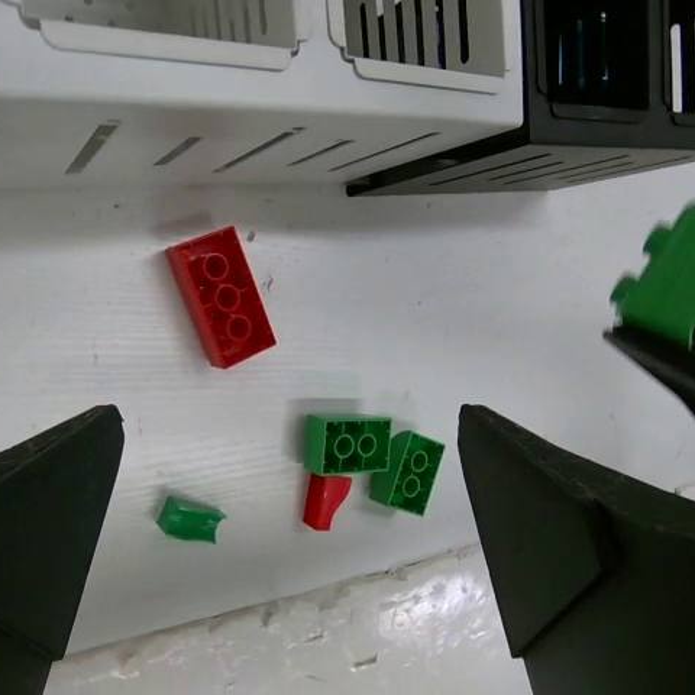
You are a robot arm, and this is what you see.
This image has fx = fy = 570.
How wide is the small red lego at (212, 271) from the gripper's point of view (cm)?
3.5 cm.
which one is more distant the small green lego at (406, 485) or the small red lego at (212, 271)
The small green lego.
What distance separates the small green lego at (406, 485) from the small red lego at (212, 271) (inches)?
7.1 in.
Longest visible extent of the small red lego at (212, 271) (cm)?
6.4 cm.
